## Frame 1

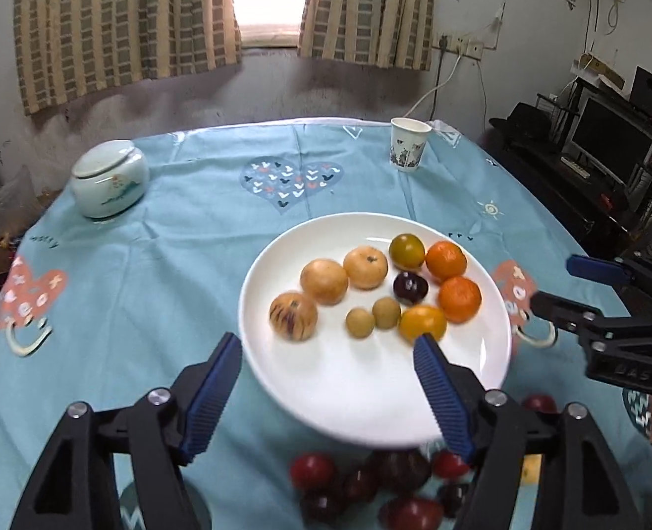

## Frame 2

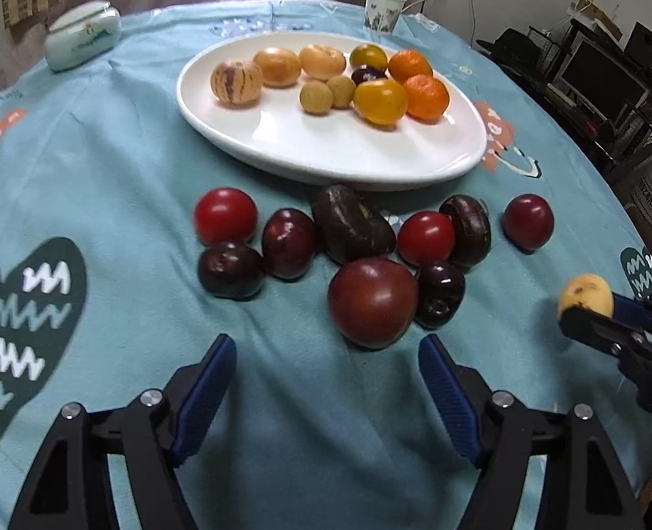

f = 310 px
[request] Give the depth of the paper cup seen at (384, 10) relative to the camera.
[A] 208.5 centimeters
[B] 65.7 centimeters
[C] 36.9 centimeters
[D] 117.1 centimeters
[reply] C
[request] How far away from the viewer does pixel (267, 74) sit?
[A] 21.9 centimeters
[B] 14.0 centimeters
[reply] A
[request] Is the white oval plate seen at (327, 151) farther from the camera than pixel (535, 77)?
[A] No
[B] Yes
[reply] A
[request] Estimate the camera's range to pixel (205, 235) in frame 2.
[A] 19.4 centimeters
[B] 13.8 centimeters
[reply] B
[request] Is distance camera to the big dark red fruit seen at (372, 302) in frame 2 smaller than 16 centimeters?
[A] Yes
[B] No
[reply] A
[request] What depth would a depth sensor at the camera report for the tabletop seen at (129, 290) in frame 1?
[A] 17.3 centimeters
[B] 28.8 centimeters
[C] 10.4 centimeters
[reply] B
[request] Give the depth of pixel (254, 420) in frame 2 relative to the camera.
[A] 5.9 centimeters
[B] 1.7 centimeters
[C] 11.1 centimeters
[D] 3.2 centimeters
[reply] C
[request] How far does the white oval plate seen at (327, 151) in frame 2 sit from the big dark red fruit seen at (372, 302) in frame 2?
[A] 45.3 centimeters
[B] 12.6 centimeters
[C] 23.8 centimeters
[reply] B
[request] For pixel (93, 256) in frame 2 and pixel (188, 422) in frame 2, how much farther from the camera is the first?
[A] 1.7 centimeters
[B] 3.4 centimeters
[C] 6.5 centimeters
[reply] C
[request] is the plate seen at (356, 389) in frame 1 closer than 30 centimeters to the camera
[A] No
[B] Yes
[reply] B
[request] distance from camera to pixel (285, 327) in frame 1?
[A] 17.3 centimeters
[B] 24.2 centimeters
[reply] B
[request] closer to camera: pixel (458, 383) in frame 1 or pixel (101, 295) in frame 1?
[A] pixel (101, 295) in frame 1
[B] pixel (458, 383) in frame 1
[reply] B
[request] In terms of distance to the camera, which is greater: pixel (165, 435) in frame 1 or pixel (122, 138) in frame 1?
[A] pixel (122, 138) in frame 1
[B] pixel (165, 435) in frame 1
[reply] A
